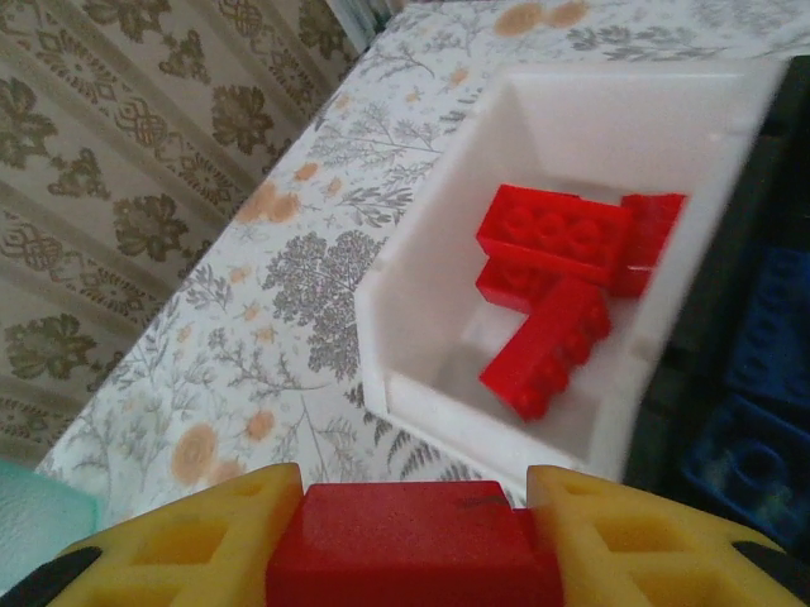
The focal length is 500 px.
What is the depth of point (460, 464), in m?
0.241
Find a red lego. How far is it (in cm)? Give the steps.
Location: (561, 331)
Edge pixels: (506, 402), (598, 288)
Apparent size = sqrt((598 - 506)^2 + (402 - 288)^2) = 146 px
Physical size: about 6.4 cm
Distance from the camera = focal length * physical size / apparent size = 500 * 6.4 / 146 = 21.9 cm
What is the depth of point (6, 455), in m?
0.450
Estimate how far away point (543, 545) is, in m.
0.078
